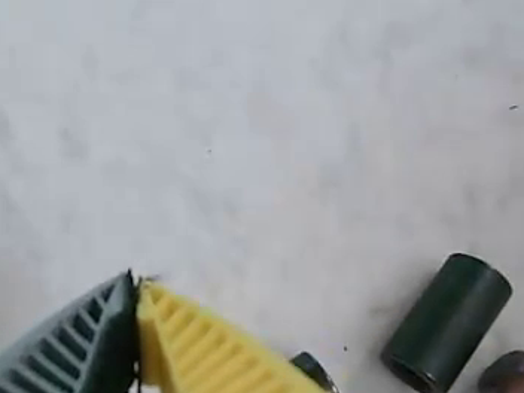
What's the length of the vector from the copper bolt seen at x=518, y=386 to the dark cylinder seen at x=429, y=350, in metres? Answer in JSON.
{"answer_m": 0.020}

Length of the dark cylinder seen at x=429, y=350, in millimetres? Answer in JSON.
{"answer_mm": 36}

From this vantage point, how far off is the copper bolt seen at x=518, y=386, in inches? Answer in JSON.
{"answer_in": 6.1}

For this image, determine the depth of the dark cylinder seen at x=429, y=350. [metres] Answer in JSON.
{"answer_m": 0.162}

